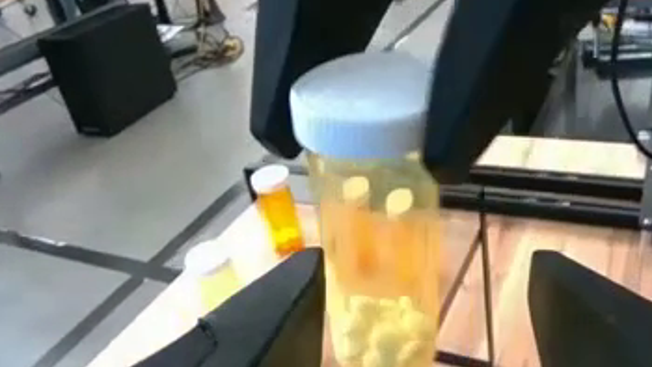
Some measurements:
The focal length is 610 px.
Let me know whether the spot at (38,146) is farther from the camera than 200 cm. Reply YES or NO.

YES.

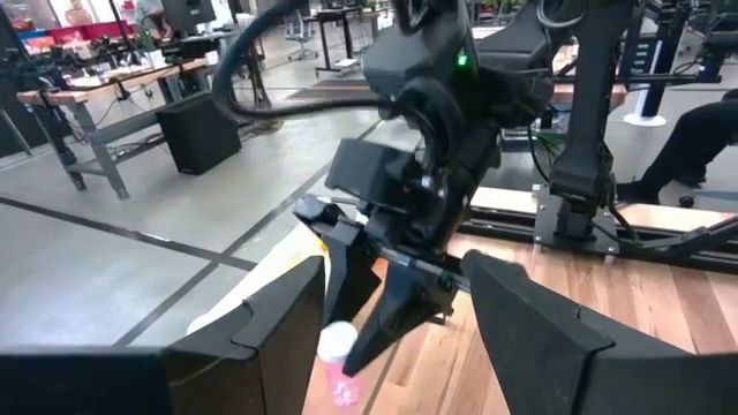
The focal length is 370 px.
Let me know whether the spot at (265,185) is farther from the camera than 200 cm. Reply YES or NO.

YES.

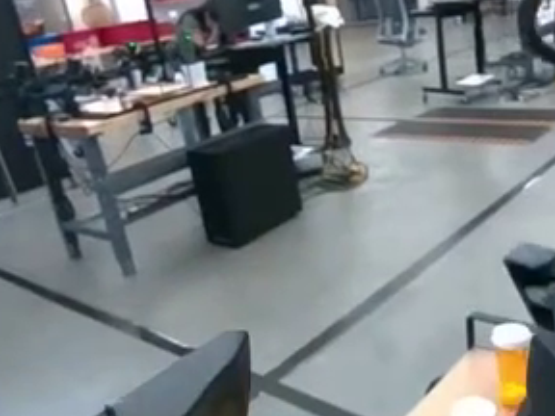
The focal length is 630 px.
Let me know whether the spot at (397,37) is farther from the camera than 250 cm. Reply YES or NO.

YES.

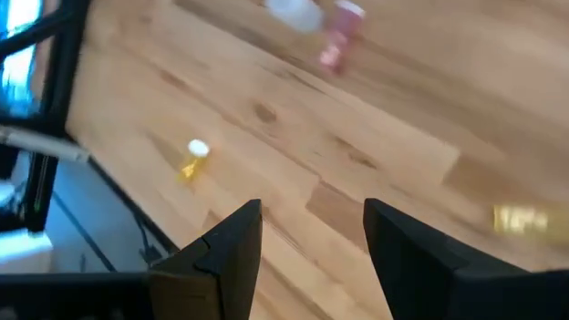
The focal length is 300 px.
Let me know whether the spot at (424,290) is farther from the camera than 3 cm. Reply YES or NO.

YES.

